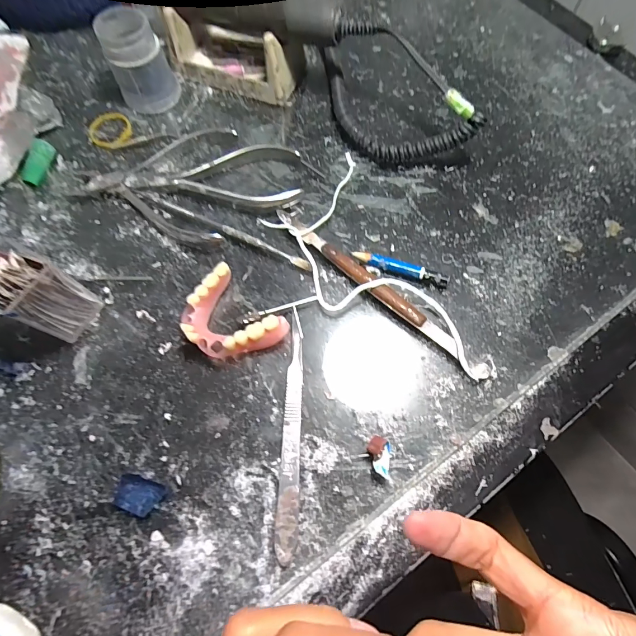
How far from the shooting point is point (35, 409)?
0.221 metres

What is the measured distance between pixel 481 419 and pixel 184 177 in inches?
10.18

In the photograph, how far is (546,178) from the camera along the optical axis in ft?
0.931

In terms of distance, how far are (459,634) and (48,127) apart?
15.97 inches

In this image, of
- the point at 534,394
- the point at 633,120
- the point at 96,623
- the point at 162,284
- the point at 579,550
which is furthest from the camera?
the point at 579,550

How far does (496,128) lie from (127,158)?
291 mm

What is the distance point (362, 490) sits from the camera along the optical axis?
198 mm

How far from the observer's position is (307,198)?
28.1 centimetres

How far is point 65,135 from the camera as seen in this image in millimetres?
306

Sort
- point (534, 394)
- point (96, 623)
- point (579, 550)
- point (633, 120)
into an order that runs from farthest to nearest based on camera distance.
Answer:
point (579, 550)
point (633, 120)
point (534, 394)
point (96, 623)

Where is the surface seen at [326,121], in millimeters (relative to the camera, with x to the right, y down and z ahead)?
(8, -158, 311)

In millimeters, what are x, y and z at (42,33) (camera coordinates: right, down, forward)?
(-239, -247, 355)

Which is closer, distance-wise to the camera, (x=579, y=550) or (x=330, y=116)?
(x=330, y=116)

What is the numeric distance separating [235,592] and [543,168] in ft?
1.156

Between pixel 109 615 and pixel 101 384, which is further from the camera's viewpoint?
pixel 101 384

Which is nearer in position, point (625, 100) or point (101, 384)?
point (101, 384)

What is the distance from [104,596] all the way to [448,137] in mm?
373

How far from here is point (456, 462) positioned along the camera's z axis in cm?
20.5

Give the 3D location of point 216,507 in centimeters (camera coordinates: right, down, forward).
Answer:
(-5.4, 10.2, 19.7)

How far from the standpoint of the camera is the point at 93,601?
182mm

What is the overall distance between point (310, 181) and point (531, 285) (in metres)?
0.176

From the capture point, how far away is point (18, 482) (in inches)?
8.04

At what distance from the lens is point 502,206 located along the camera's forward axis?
0.273m
